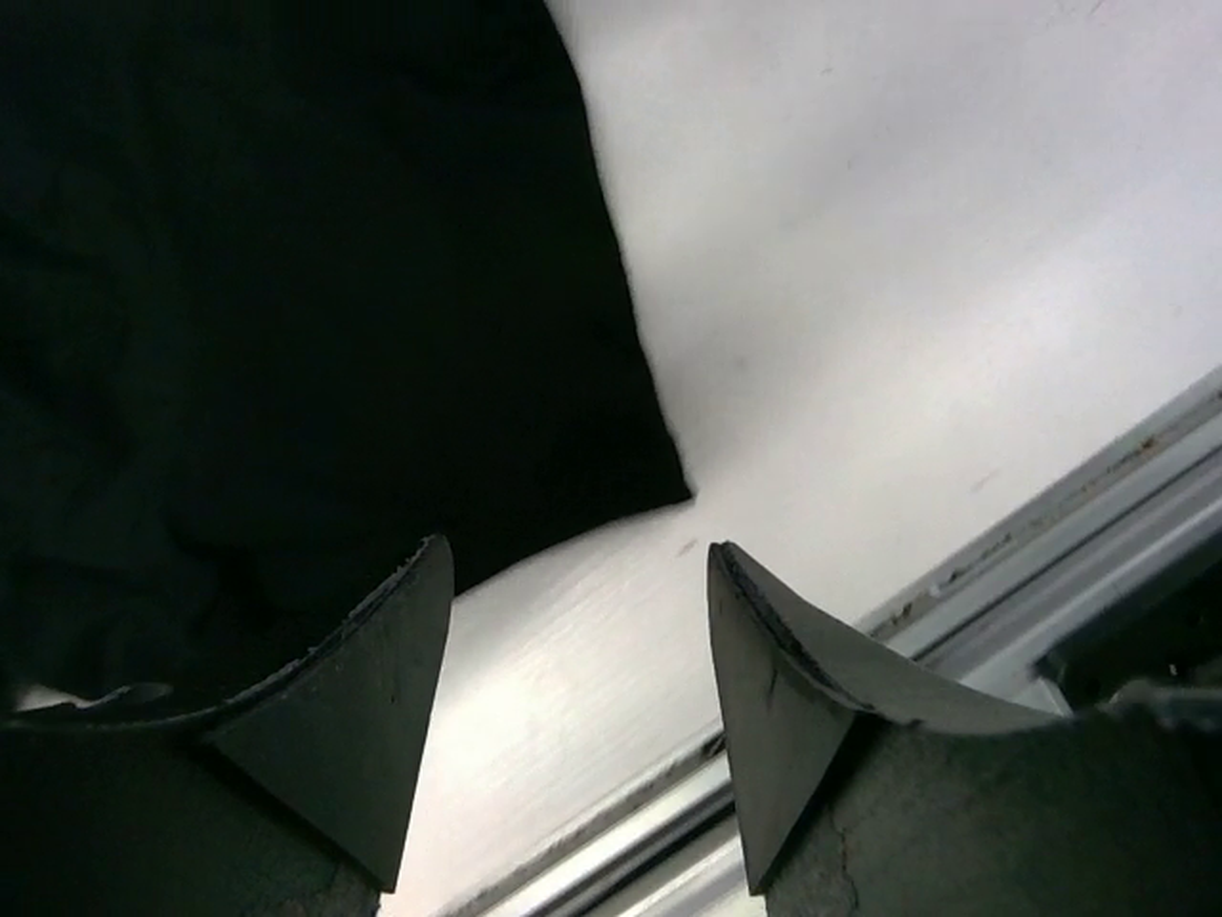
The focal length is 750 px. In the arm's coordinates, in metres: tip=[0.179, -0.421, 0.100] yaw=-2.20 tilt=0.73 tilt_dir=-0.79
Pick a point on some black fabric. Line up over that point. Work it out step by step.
Black fabric: pixel (316, 306)
Spot straight below the gripper: (560, 485)
Error right in the picture: about -0.065 m
Error up in the picture: about 0.050 m
Picture right, in the arm's axes = (cos(yaw), sin(yaw)) = (cos(-2.20), sin(-2.20)) = (-0.589, -0.808)
Picture up, in the arm's axes = (-sin(yaw), cos(yaw)) = (0.808, -0.589)
Move = error right * picture right + error up * picture up = -0.065 * (-0.589, -0.808) + 0.050 * (0.808, -0.589) = (0.079, 0.023) m
Goal = tip + move = (0.179, -0.421) + (0.079, 0.023) = (0.258, -0.398) m
Distance to move = sqrt(0.079^2 + 0.023^2) = 0.082 m
Lined up before moving (within 0.02 m)? 0.082 >= 0.02, so no
